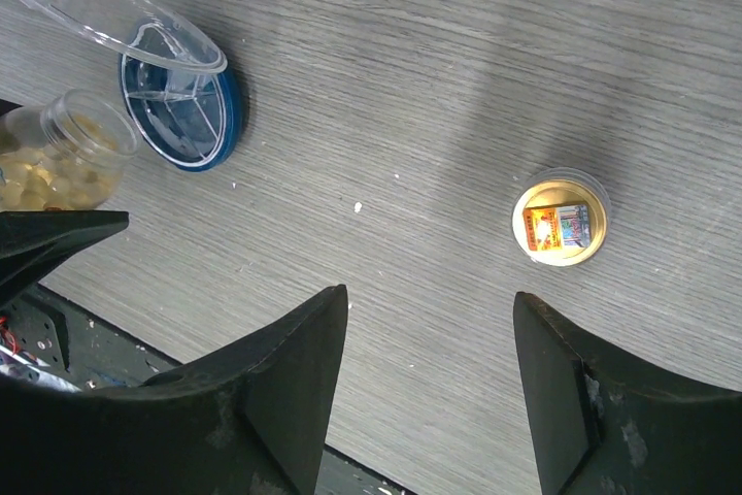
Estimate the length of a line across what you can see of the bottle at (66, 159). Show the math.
Actual size ≈ 5.2 cm
Opposite edges: (66, 93), (66, 209)
Apparent size = 209 − 93 = 116 px
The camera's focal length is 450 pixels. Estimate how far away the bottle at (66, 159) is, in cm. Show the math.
Depth = focal length × actual size / apparent size = 450 × 5.2 / 116 = 20.2 cm
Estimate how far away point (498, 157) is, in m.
0.19
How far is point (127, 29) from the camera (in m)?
0.24
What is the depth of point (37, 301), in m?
0.39
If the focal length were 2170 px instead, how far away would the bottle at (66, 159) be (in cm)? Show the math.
Depth = focal length × actual size / apparent size = 2170 × 5.2 / 116 = 97.3 cm
